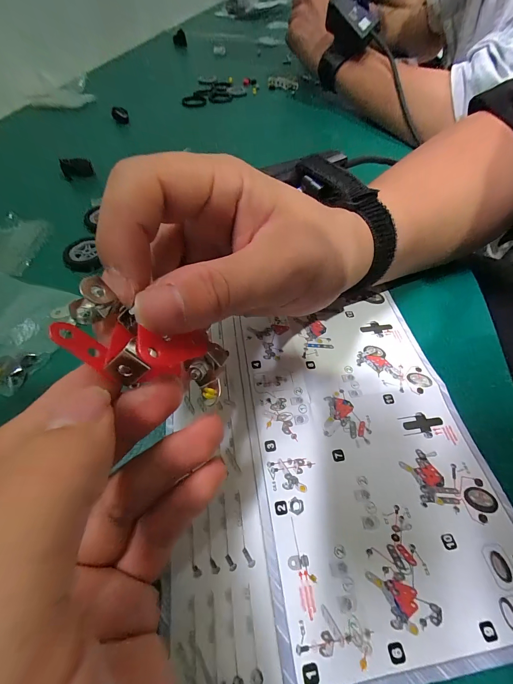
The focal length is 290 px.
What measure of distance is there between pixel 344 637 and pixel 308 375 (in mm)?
119

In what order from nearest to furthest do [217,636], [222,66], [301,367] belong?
1. [217,636]
2. [301,367]
3. [222,66]

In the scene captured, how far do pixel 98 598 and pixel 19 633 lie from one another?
0.206 feet

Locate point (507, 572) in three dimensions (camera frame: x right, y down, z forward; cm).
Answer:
(11.2, 10.3, 13.0)

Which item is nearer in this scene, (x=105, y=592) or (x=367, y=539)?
(x=105, y=592)

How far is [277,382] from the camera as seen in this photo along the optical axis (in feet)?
0.599

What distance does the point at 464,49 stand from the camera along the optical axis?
1.678 feet

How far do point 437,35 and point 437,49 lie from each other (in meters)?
0.023

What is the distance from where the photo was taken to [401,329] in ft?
0.682

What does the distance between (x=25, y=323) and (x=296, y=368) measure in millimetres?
188

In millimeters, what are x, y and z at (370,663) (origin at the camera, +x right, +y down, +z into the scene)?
(44, 126, 114)

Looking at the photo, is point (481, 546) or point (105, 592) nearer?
point (105, 592)

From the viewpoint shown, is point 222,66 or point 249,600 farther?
point 222,66

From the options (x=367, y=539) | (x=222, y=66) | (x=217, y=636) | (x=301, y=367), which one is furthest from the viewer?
(x=222, y=66)

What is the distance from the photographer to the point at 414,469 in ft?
0.507

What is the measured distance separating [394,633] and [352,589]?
0.020 metres

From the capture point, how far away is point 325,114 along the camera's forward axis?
1.409 feet

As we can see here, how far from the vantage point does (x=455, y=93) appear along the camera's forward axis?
1.044 ft

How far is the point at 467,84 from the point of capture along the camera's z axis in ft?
1.003

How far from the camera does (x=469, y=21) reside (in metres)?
0.491

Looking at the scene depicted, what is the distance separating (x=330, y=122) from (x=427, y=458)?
1.548 ft

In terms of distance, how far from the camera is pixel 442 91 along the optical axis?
1.125ft

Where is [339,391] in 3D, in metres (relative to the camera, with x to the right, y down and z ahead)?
(0.051, 0.030, 0.178)
